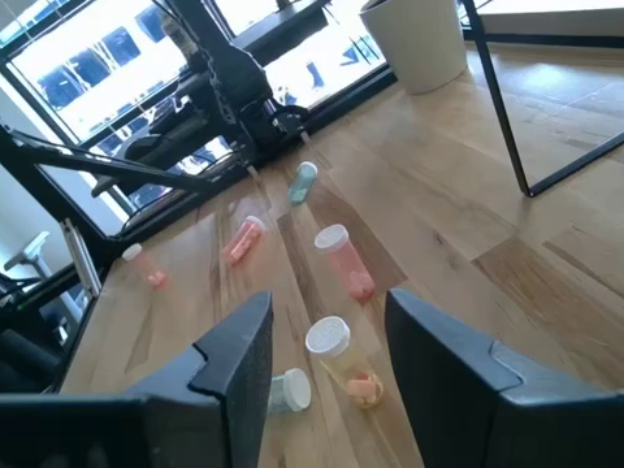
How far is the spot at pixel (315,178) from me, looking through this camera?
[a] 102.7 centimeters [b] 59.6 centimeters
b
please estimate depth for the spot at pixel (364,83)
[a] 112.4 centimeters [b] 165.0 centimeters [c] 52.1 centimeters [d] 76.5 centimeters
d
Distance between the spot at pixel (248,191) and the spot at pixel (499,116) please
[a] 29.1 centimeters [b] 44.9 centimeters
b
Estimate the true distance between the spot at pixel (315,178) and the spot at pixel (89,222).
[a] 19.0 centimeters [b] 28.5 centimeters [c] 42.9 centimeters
c
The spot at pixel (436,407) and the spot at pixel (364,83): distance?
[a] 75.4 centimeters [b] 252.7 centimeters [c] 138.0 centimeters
a
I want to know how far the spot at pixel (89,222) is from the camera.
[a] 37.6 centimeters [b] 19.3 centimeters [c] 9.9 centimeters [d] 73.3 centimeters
d
